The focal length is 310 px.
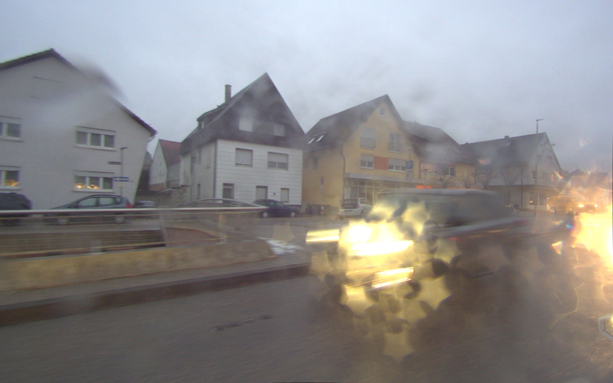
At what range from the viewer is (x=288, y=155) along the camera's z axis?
3065 centimetres

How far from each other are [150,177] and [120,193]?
96.7 feet

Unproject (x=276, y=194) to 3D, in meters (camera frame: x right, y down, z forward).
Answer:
(-3.04, 0.03, 30.02)

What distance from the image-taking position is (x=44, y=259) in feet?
35.6

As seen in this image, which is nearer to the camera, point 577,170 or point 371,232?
point 371,232

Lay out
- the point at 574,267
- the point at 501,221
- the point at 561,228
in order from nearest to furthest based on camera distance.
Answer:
1. the point at 501,221
2. the point at 574,267
3. the point at 561,228

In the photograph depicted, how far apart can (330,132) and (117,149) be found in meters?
20.6

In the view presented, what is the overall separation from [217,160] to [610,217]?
2934 centimetres

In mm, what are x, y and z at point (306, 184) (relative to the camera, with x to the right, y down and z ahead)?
(-318, -1063, 38313)

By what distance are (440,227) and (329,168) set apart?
2980cm

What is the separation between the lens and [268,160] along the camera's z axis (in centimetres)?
3015

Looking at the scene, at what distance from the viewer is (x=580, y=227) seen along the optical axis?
48.4 ft

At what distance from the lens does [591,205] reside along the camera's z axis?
32.1m

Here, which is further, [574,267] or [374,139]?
[374,139]

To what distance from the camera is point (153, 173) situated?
158ft

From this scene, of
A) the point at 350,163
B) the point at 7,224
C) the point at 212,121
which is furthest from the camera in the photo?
the point at 350,163

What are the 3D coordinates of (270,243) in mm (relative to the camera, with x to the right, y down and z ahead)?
(-940, 1164, 7660)

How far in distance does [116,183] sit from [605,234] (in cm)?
2496

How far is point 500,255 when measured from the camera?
5268 mm

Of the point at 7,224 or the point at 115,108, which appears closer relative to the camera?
the point at 7,224

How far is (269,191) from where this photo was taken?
97.0 ft

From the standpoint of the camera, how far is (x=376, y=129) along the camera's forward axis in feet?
114

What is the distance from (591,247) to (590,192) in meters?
78.5
